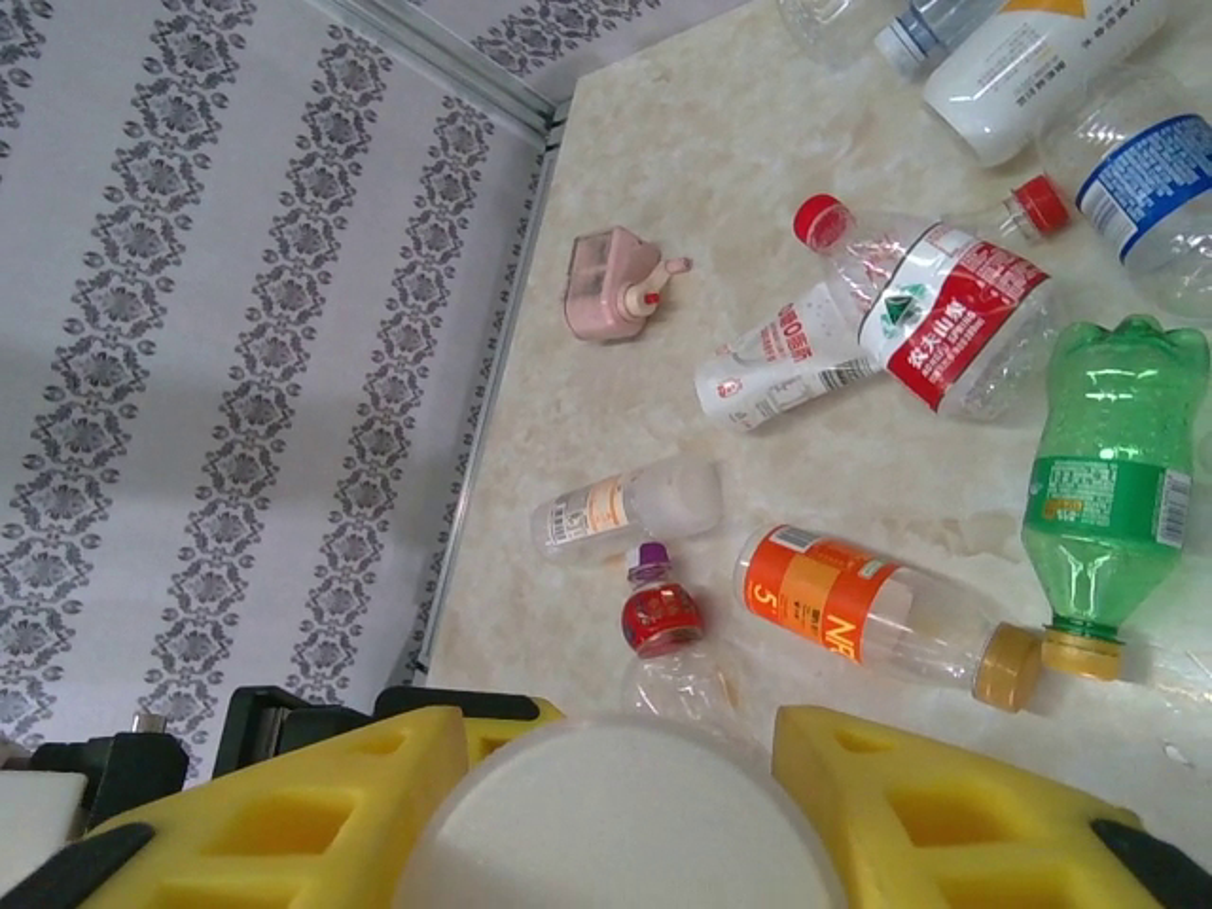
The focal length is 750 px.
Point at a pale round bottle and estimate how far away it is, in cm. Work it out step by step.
Location: (616, 834)
Endpoints: (436, 811), (802, 811)
Size in pixels = 802 - 436 = 366 px
Real size: about 3.3 cm
Depth = focal length * real size / size in pixels = 750 * 3.3 / 366 = 6.8 cm
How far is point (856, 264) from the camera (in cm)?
42.2
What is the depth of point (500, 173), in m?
0.884
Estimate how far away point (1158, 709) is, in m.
0.332
